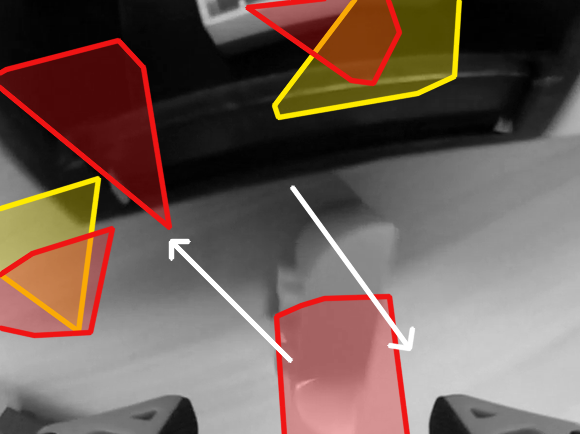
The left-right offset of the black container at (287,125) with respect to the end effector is 0.5cm left.
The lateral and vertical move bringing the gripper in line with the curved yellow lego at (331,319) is 0.4cm right and 2.3cm up.
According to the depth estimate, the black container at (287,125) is 7.4cm from the camera.
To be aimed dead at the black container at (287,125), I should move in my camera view up.
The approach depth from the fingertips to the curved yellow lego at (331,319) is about 1.4cm.
